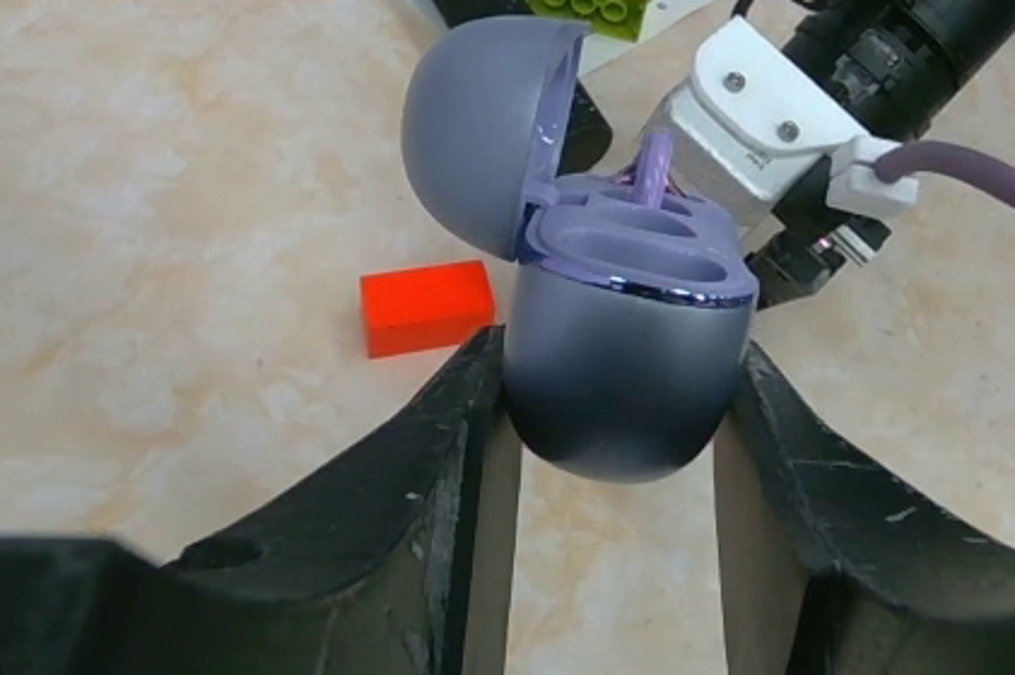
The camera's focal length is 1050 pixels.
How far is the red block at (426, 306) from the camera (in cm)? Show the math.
Physical size ≈ 3.2 cm
Edge pixels: (421, 268), (433, 347)
Apparent size = √((433 − 421)² + (347 − 268)²) = 80 px
Distance from the camera = focal length × physical size ÷ apparent size = 1050 × 3.2 ÷ 80 = 42.0 cm
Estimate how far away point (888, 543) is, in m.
0.076
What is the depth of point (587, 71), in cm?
53.4
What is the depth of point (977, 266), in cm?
50.0
